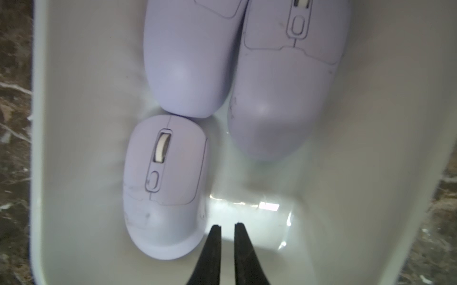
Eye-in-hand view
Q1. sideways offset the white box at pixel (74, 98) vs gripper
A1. Left 8 cm

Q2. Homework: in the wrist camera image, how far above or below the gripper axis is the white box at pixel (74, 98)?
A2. Up 7 cm

